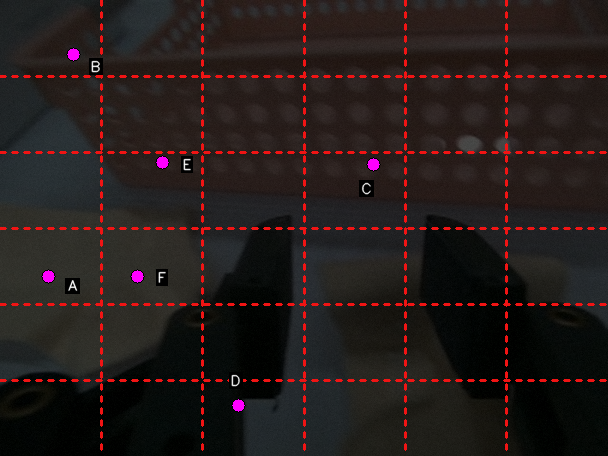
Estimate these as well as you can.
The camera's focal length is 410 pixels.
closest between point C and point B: point C
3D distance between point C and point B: 167 millimetres
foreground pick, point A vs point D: point D
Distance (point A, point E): 81 millimetres
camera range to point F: 204 millimetres
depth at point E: 224 millimetres
